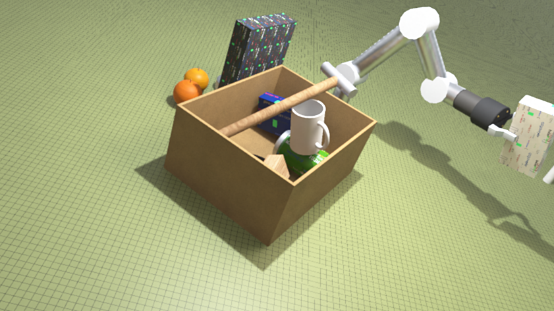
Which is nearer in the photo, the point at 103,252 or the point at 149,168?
the point at 103,252

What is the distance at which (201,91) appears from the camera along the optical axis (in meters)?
1.252

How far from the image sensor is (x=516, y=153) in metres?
1.117

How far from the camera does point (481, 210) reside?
1314 mm

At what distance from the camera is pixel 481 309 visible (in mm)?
1007

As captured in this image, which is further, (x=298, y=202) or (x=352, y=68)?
(x=352, y=68)

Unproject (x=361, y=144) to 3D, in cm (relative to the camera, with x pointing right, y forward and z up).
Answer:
(21.2, 117.5, 2.6)

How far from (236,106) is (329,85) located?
0.241m

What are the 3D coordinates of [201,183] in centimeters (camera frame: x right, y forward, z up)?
(-16.0, 100.2, -5.9)

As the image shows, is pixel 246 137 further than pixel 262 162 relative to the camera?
Yes

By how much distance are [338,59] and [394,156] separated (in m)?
0.618

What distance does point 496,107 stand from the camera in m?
1.128

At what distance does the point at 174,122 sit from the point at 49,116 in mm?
321

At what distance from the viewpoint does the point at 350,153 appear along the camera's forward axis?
112.1 centimetres

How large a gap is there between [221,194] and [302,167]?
23.8 centimetres

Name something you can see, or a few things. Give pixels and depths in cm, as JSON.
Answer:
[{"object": "mug", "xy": [308, 128], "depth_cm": 105.2}, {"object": "box", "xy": [531, 135], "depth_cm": 106.8}, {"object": "hammer", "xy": [294, 100], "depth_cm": 104.5}]

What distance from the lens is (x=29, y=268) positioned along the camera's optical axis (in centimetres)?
76.3

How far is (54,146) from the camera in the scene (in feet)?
3.287
